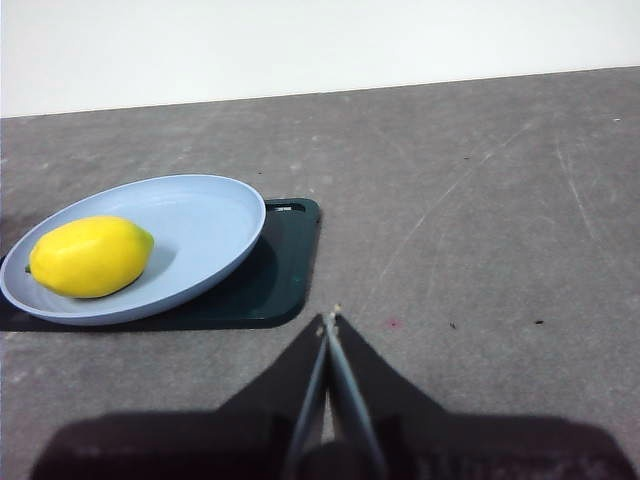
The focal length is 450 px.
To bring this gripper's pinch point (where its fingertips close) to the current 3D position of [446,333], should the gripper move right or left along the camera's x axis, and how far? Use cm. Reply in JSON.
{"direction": "right", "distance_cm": 7.3}

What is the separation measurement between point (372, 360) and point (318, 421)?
0.069ft

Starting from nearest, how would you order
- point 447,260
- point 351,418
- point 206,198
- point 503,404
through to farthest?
point 351,418, point 503,404, point 447,260, point 206,198

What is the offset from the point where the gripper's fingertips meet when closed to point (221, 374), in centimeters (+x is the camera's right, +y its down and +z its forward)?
(-6.5, 5.2, 14.9)

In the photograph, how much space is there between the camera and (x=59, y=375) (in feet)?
0.931

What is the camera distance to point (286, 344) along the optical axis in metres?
0.288

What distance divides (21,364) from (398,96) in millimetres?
577

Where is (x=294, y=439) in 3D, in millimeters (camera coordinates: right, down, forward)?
(-6, 34, 76)

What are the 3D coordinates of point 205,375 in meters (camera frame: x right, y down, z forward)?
(-0.074, 0.083, 0.273)

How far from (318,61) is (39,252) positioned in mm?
534

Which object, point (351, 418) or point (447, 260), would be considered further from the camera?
point (447, 260)

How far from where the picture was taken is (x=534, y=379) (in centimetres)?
24.8

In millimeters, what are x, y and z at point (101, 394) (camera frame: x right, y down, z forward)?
(-134, 93, 269)

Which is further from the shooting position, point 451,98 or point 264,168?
point 451,98

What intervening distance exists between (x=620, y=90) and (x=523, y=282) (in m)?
0.453

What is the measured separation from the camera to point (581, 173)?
430 millimetres

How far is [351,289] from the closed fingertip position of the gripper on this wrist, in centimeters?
20.4

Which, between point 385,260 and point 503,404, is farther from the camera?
point 385,260

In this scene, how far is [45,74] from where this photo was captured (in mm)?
751

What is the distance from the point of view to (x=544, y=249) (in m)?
0.341

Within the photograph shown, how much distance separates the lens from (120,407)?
26.0cm

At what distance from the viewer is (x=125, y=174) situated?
539 mm

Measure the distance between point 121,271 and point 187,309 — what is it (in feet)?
0.179

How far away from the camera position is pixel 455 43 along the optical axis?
0.690m

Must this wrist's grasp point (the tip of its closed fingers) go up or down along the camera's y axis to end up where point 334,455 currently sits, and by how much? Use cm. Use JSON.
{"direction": "down", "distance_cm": 4.4}

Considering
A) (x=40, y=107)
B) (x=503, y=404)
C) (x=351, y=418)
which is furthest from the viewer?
(x=40, y=107)

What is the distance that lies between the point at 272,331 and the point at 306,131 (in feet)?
1.191
